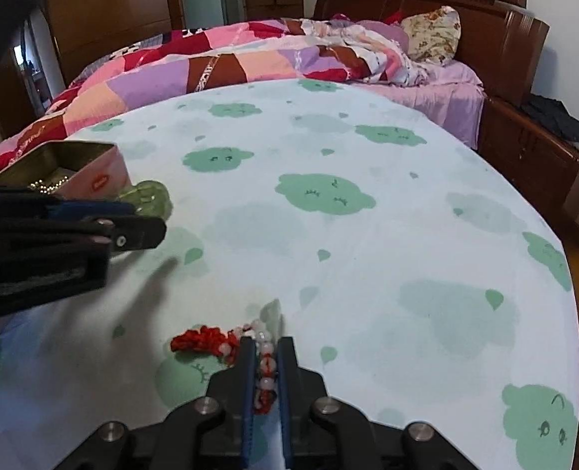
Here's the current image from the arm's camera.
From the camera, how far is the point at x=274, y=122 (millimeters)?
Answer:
Its depth is about 315 millimeters.
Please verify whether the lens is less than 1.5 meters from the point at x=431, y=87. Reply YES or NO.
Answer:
YES
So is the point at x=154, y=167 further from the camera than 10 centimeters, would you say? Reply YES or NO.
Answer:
YES
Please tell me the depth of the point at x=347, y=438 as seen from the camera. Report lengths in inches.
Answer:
That's 2.3 inches.
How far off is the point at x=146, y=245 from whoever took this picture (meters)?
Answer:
It's 0.158 meters away.
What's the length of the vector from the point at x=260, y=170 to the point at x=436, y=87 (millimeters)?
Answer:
That's roughly 1171 millimeters.
